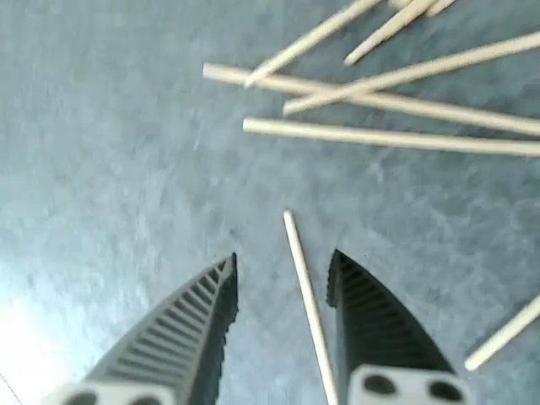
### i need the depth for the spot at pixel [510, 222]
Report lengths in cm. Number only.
18.2

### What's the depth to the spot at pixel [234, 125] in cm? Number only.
22.5

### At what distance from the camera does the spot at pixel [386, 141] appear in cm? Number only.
19.6

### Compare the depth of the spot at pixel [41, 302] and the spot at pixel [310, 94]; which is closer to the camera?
spot at pixel [310, 94]

